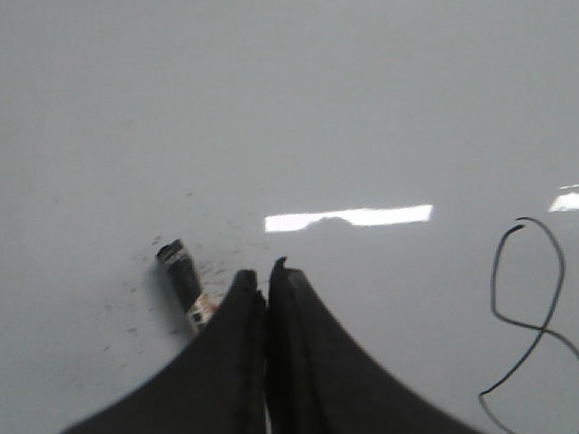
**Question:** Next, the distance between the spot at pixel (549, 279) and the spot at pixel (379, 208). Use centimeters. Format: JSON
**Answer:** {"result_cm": 14.0}

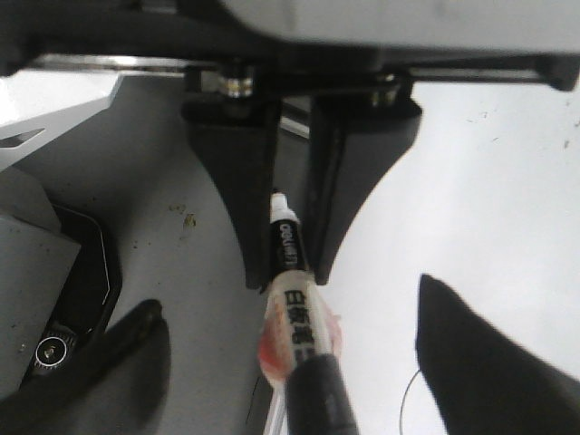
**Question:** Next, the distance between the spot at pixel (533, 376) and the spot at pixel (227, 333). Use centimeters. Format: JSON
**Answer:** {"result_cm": 108.9}

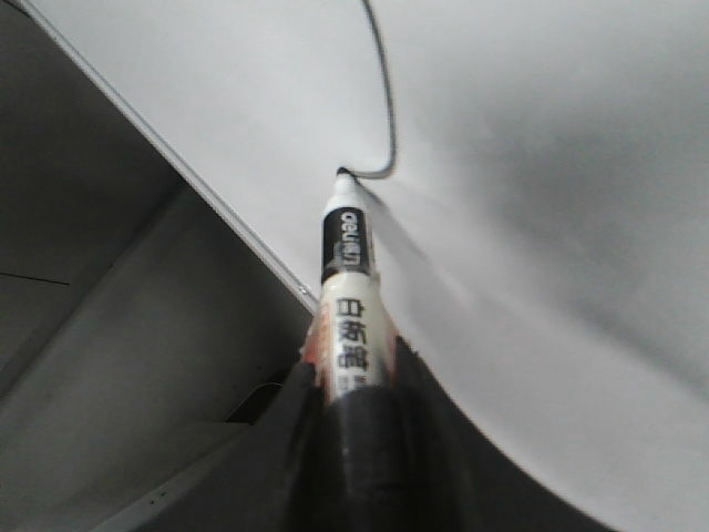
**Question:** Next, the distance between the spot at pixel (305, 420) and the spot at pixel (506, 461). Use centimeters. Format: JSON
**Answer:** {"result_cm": 3.1}

